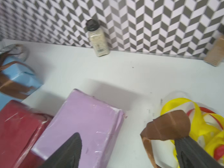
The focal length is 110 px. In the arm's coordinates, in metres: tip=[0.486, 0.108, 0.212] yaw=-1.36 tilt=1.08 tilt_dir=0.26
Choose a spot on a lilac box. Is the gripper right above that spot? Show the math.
Lilac box: at (86, 117)
Spot straight below the gripper: (129, 149)
Offset right in the picture ~ -0.087 m
Offset up in the picture ~ 0.049 m
Picture right, in the arm's axes = (cos(yaw), sin(yaw)) = (cos(-1.36), sin(-1.36)) = (0.209, -0.978)
Picture up, in the arm's axes = (-sin(yaw), cos(yaw)) = (0.978, 0.209)
Move = offset right * picture right + offset up * picture up = -0.087 * (0.209, -0.978) + 0.049 * (0.978, 0.209) = (0.030, 0.095) m
Goal = tip + move = (0.486, 0.108) + (0.030, 0.095) = (0.516, 0.203) m
Distance to move = sqrt(0.030**2 + 0.095**2) = 0.100 m
Lined up (within 0.02 m)? 0.100 >= 0.02, so no
